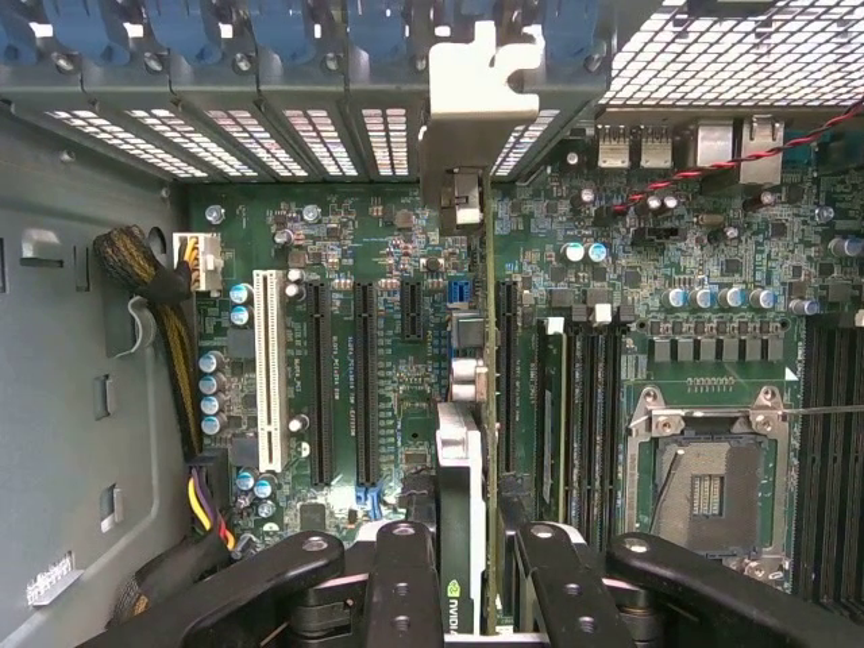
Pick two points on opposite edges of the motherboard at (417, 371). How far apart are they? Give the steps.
Real size ~ 27.1 cm
Opposite edges: (201, 371), (803, 371)
Size in pixels = 803 - 201 = 602 px
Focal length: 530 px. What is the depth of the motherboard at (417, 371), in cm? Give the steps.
Depth = focal length * real size / size in pixels = 530 * 27.1 / 602 = 23.9 cm
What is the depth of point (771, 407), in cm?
24.3
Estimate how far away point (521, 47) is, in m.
0.118
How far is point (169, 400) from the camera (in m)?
0.221
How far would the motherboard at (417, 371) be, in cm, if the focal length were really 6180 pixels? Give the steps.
Depth = focal length * real size / size in pixels = 6180 * 27.1 / 602 = 278.2 cm
